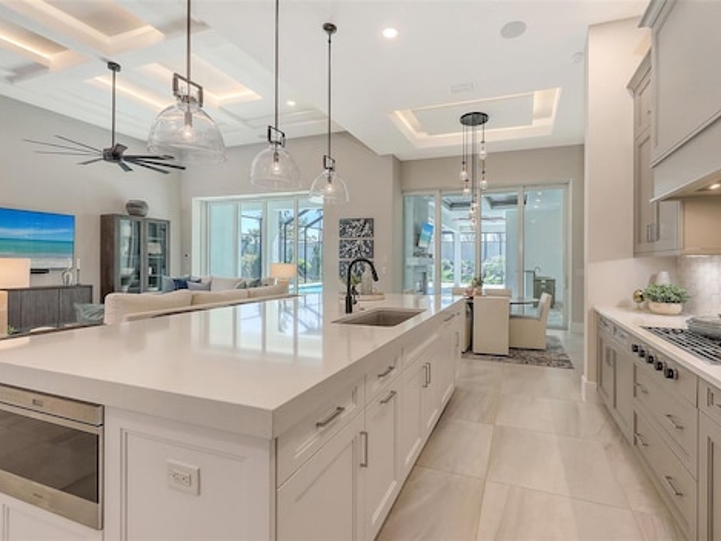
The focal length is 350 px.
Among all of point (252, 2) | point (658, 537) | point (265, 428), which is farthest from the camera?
point (252, 2)

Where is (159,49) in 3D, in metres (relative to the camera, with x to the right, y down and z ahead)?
(-2.01, -2.26, 3.89)

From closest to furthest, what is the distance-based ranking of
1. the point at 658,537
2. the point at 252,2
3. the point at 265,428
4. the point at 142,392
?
1. the point at 265,428
2. the point at 142,392
3. the point at 658,537
4. the point at 252,2

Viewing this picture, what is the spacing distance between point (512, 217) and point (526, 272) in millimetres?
1072

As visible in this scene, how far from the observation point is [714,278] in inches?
83.7

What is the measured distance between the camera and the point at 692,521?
125 centimetres

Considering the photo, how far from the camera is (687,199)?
1.96 metres

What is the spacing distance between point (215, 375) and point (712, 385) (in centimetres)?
163

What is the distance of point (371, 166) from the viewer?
6.57 metres

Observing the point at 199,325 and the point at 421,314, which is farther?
the point at 421,314

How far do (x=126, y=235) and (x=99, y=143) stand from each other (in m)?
1.61

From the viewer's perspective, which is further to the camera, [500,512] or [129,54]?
[129,54]

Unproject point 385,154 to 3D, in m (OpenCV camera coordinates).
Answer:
(0.50, -2.09, 6.36)

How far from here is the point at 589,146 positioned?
2.85 metres

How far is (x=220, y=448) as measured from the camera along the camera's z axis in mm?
876

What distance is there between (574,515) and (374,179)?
5764 mm

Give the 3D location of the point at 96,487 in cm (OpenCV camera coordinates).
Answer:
(-71, 60, 107)

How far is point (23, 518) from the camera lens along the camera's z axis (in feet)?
4.08

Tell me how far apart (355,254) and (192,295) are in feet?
11.9

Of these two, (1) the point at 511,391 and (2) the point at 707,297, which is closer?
(2) the point at 707,297

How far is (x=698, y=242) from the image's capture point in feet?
6.28

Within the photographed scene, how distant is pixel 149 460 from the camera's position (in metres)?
0.98

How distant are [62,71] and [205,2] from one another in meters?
2.89
